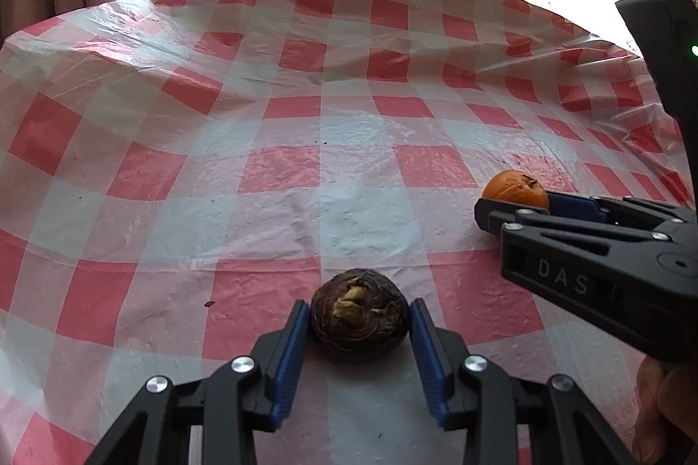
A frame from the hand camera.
Input: The dark wrinkled fruit or the red-and-white checked plastic cloth, which one's closer?
Output: dark wrinkled fruit
Input: How wide do my fingers need to spread to hold the dark wrinkled fruit (cm)? Just the number.
Output: 3.8
